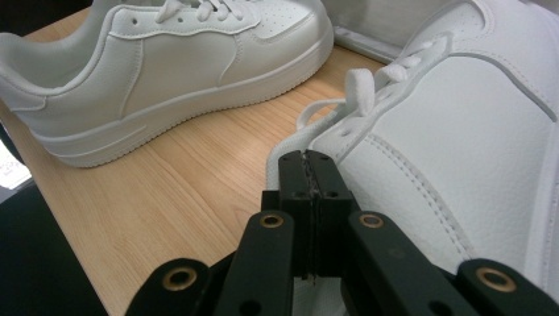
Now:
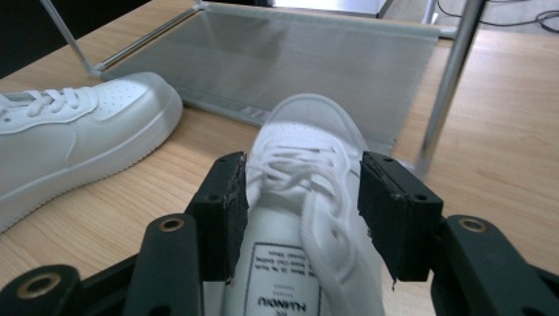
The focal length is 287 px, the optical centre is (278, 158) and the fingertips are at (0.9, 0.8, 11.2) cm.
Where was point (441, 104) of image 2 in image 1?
out of view
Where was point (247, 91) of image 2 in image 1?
[397, 24]
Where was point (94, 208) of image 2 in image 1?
[237, 136]
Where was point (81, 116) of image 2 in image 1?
[244, 30]
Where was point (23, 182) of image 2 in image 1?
[177, 93]
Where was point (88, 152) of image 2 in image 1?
[243, 72]
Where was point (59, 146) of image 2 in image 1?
[219, 60]
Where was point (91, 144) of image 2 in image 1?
[248, 64]
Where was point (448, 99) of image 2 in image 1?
out of view
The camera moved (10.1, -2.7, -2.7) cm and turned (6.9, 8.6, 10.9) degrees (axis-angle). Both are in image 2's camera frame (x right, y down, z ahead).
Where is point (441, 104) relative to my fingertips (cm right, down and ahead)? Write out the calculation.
Same point in image 1: out of view, so can't triangulate
Depth by eye ≈ 19.4 cm
Right of the camera = (x − centre x) × depth ÷ focal length = (441 − 278) × 19.4 ÷ 287 = 11.0 cm
Down from the camera = (y − centre y) × depth ÷ focal length = (104 − 158) × 19.4 ÷ 287 = -3.7 cm
Offset = (right, down, depth) − fingertips = (11.0, -3.7, 19.4) − (0.9, 0.8, 11.2) = (10.1, -4.5, 8.2) cm
Between the fingers? no
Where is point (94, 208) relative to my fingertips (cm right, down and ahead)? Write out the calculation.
Same point in image 1: (237, 136)
Lens distortion: small
Without the rotation = (237, 136) rotated by (-6.9, -8.6, -10.9) degrees = (192, 183)
Parallax in x = 192 − 94 = 98 px
Pixels from centre = 192 − 278 = -86 px
Depth = (focal length × move right − pixels from centre × move ahead) ÷ parallax = (287 × 10.1 − (-86) × (-2.7)) ÷ 98 = (2898.7 − 232.2) ÷ 98 = 2666.5 ÷ 98 = 27.2 cm
Right of the camera ≈ -17.6 cm
Down from the camera ≈ 4.8 cm
Offset = (right, down, depth) − fingertips = (-17.6, 4.8, 27.2) − (0.9, 0.8, 11.2) = (-18.5, 4.0, 16.0) cm
Between the fingers? no
